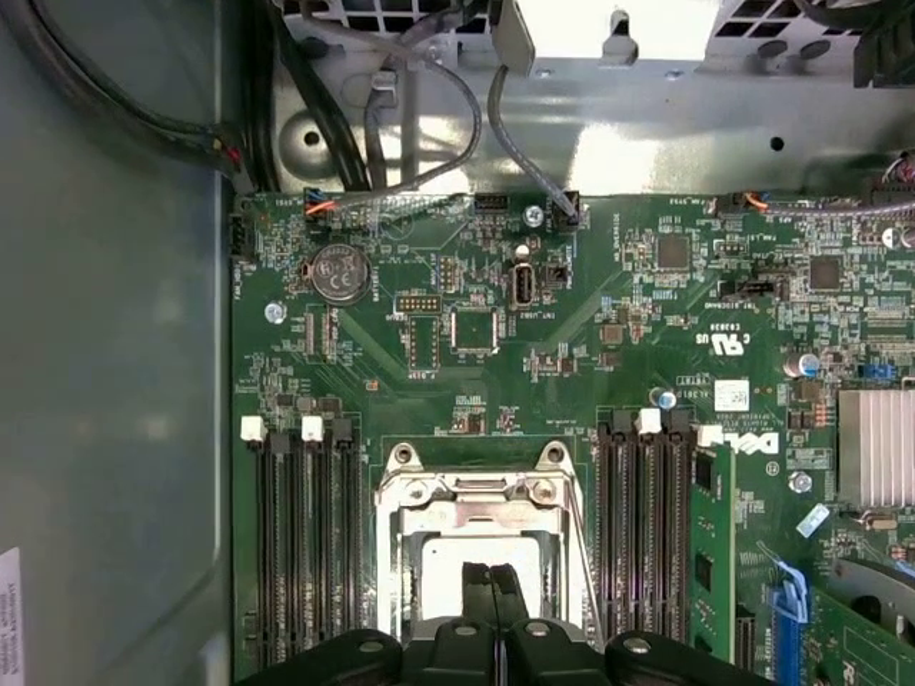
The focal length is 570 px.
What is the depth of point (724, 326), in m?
0.21
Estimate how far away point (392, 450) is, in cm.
20.7
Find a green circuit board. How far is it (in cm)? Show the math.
Pixel: (455, 329)
Opposite edges: (235, 435), (837, 435)
Span in the image = 837 - 235 = 602 px
Actual span ~ 21.9 cm
Depth = focal length * actual span / span in the image = 570 * 21.9 / 602 = 20.7 cm
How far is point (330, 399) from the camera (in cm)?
20.7
